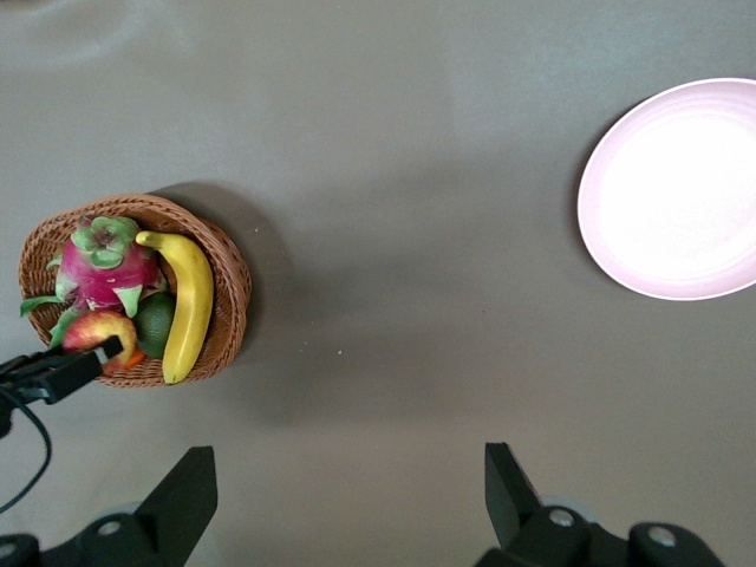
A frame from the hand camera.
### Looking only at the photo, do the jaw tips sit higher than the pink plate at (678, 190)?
No.

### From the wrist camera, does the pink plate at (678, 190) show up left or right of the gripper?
Going by the photo, right.

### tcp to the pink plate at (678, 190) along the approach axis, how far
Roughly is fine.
About 0.27 m along the axis.

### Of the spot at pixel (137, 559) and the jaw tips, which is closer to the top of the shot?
The jaw tips are closer to the top edge than the spot at pixel (137, 559).

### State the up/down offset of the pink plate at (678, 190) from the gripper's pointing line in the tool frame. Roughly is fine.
You need 0.12 m up.

